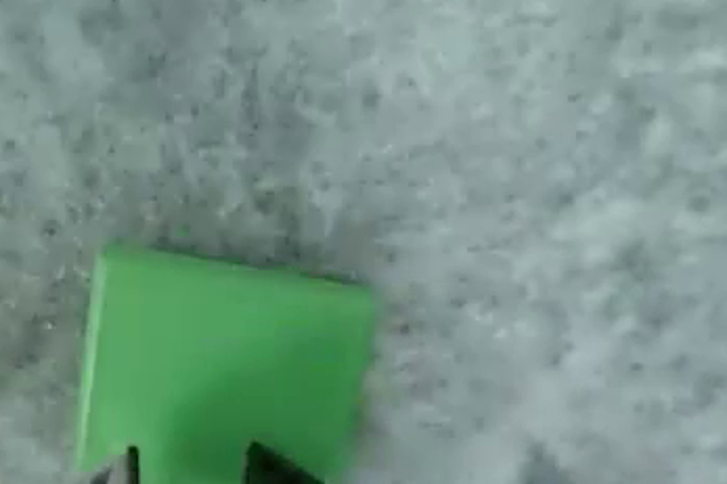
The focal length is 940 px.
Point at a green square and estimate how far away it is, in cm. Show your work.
Pixel: (210, 359)
Edges: (82, 376), (355, 415)
Span in pixels = sqrt((355 - 82)**2 + (415 - 376)**2) = 276 px
True span ~ 3.5 cm
Depth = focal length * true span / span in pixels = 940 * 3.5 / 276 = 11.9 cm
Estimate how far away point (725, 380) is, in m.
0.125
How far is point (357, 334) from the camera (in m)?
0.118
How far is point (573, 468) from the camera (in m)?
0.129
